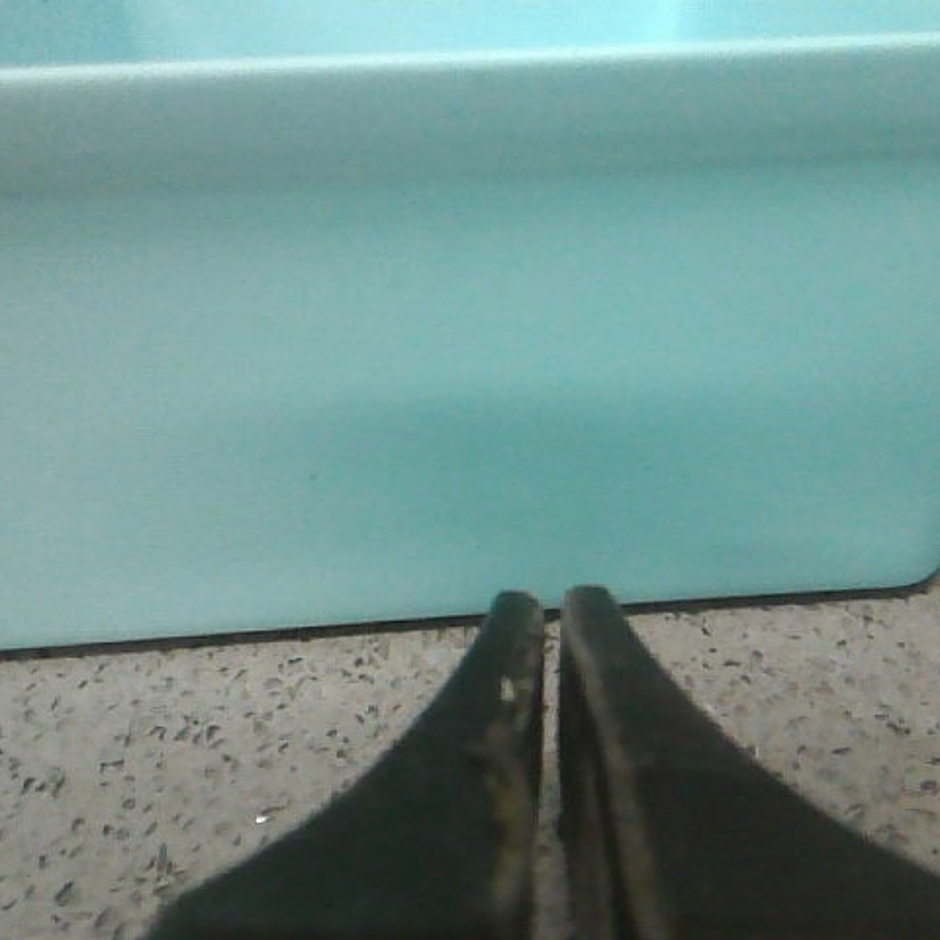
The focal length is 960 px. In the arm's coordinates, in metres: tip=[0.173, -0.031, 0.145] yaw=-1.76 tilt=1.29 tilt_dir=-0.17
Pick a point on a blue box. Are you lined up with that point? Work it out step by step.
Blue box: at (508, 333)
Where the gripper would land, going straight down: (553, 881)
Error right in the picture ≈ -0.003 m
Error up in the picture ≈ 0.044 m
Picture right, in the arm's axes = (cos(yaw), sin(yaw)) = (cos(-1.76), sin(-1.76)) = (-0.188, -0.982)
Picture up, in the arm's axes = (-sin(yaw), cos(yaw)) = (0.982, -0.188)
Move = error right × picture right + error up × picture up = -0.003 × (-0.188, -0.982) + 0.044 × (0.982, -0.188) = (0.044, -0.005) m
New position = tip + move = (0.173, -0.031) + (0.044, -0.005) = (0.217, -0.036) m
Distance to move = √(0.044² + (-0.005)²) = 0.044 m
Lined up (within 0.02 m)? 0.044 ≥ 0.02, so no
